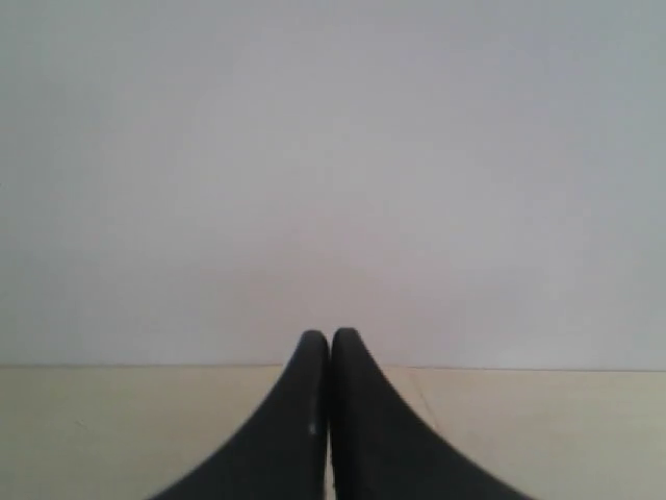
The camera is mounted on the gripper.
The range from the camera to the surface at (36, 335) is 592 millimetres.
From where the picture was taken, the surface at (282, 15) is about 484 millimetres away.
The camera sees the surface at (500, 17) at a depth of 524 millimetres.
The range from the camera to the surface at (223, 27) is 479 millimetres.
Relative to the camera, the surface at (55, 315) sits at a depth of 583 millimetres.
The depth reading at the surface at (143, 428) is 575 millimetres.
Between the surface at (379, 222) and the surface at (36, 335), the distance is 415 millimetres.
